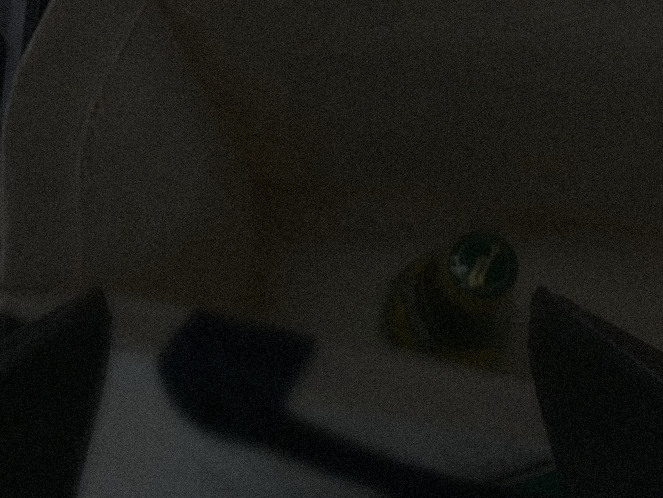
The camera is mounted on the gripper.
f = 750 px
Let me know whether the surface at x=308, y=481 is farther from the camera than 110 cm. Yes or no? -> No
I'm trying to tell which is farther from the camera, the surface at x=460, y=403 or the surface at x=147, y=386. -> The more distant is the surface at x=147, y=386.
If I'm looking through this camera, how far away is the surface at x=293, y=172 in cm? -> Around 44.3 cm.
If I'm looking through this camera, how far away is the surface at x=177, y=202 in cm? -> Looks like 29.3 cm.
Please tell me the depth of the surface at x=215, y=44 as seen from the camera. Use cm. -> Approximately 30.0 cm.
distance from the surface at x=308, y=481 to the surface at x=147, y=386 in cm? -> Somewhere around 11.0 cm.
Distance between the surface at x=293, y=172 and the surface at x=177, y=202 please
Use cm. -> Approximately 15.7 cm.
